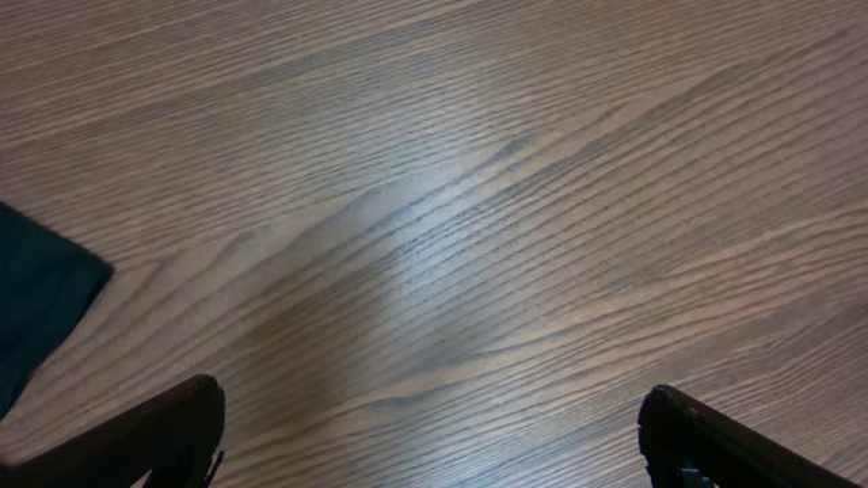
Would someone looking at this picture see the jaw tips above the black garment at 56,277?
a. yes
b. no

b

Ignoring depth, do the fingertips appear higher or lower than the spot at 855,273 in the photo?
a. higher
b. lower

b

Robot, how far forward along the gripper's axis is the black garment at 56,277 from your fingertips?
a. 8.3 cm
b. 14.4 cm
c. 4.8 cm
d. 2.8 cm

b

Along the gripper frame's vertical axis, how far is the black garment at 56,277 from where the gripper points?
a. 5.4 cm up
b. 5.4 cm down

b

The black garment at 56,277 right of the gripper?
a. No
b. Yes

a

